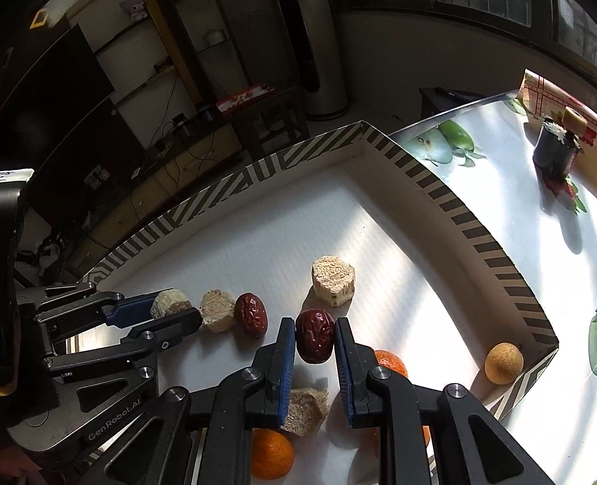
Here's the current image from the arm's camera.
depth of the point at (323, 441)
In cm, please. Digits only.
10.6

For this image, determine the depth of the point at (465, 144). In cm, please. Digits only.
20.7

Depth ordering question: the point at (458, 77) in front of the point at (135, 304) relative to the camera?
no

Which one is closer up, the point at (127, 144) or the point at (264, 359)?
point at (264, 359)

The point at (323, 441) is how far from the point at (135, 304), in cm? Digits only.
14.3

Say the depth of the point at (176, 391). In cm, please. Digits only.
6.1

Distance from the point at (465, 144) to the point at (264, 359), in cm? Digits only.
27.2

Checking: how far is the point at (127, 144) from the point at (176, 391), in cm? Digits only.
198.2

